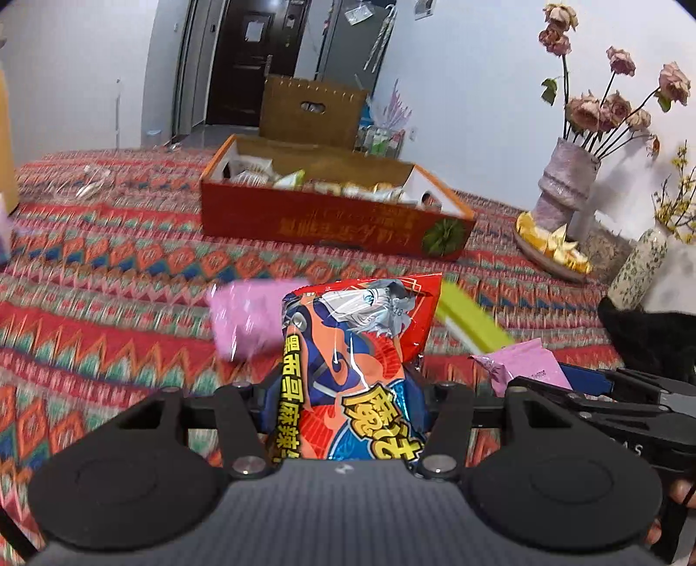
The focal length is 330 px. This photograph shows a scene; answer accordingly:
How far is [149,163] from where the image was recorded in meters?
0.49

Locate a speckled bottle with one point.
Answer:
(639, 266)

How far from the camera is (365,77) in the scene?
2521 mm

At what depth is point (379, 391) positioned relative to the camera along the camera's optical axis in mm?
122

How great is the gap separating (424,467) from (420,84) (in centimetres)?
214.2

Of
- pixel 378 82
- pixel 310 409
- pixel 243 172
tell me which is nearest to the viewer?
pixel 310 409

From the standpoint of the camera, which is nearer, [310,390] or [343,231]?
[310,390]

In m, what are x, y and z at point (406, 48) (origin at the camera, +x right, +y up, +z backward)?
(0.446, 1.788, -1.901)

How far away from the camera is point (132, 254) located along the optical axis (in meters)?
0.28

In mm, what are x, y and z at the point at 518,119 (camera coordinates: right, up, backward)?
(614, 605, -922)

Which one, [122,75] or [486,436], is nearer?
[486,436]

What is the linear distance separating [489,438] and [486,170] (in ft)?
3.84

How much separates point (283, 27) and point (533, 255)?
4629mm

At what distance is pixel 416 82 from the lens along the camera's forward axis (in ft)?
5.76

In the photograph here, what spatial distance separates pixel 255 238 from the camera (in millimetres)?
345

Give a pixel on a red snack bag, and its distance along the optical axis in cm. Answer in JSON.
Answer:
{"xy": [361, 344], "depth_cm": 13.7}

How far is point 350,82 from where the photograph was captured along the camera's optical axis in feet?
8.34

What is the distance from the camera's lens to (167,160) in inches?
20.05

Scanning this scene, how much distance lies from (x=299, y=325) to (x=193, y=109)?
172.44 inches
